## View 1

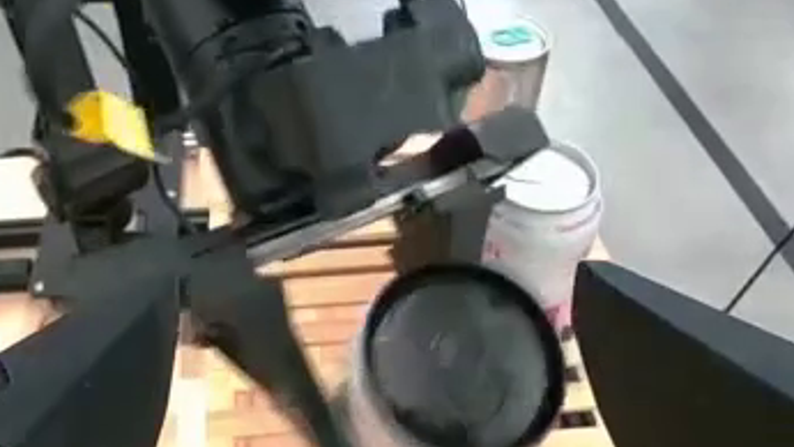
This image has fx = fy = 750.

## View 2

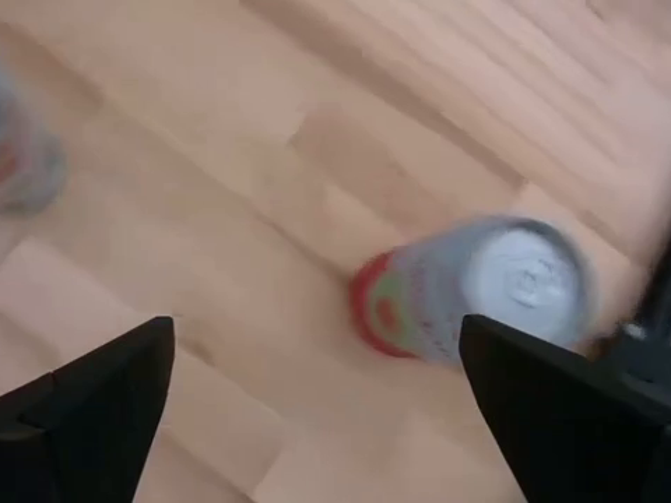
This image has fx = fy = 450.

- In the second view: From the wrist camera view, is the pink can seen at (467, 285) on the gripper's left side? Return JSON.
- {"answer": false}
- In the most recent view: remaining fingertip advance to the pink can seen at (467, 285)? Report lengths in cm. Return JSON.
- {"answer_cm": 5.8}
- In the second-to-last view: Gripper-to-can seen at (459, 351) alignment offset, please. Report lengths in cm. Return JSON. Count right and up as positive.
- {"right_cm": 2.8, "up_cm": -6.2}
